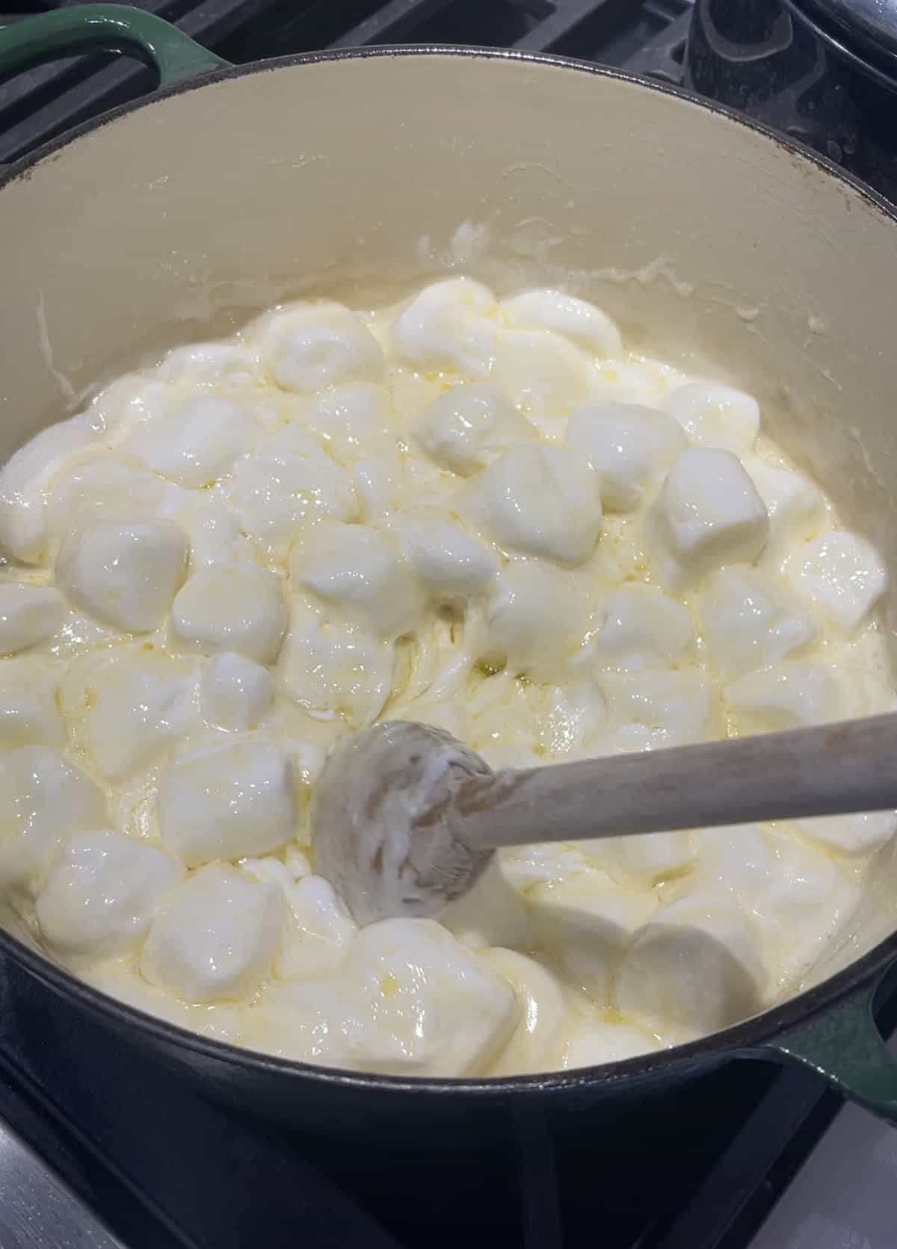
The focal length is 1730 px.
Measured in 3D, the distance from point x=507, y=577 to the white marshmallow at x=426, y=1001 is 12.1 cm.
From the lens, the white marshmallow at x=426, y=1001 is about 33.9 cm away.
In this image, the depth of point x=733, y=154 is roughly 43.8 cm.
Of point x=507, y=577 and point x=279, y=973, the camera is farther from point x=507, y=577.
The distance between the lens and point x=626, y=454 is 44.6 cm.
